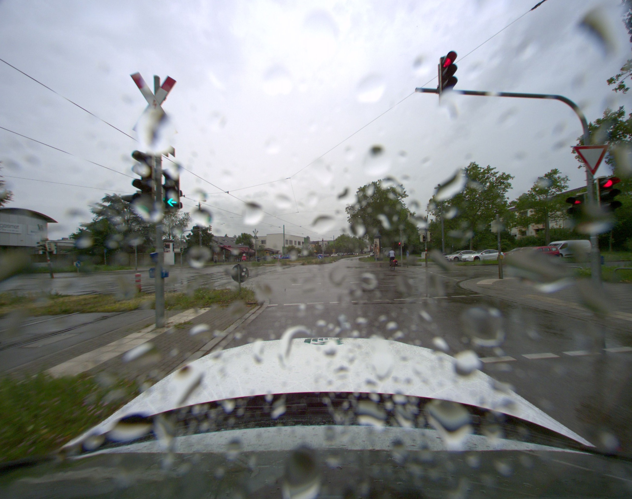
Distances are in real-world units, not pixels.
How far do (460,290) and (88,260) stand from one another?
49733 mm

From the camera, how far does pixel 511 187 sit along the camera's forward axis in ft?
110

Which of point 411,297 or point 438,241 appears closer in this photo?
point 411,297

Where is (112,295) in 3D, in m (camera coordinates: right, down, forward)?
(-7.99, 1.81, 9.07)

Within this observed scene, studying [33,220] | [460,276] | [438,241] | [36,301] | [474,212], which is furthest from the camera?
[438,241]

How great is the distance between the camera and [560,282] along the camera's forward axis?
9519 mm

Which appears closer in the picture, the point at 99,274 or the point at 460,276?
the point at 460,276

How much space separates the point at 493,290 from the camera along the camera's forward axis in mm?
8741

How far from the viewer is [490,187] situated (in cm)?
3350

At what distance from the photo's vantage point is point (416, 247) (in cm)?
7213

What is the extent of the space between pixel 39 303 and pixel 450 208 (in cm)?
4535

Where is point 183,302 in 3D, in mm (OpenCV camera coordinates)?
(-4126, 1622, 7125)

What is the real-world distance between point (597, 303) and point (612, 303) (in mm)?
255

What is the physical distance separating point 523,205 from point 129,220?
91.2m

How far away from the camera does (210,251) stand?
55.2 meters

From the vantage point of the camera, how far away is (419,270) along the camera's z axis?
679 inches

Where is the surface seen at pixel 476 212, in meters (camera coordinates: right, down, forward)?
(26.70, -6.05, 40.35)

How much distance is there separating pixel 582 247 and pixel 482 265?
76.7ft

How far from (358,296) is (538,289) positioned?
6.48 m

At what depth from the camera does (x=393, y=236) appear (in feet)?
170

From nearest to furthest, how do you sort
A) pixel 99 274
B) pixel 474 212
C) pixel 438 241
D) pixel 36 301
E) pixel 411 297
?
pixel 411 297 → pixel 36 301 → pixel 99 274 → pixel 474 212 → pixel 438 241

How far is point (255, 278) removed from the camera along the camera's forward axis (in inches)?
589

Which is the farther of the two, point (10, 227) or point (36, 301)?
point (10, 227)
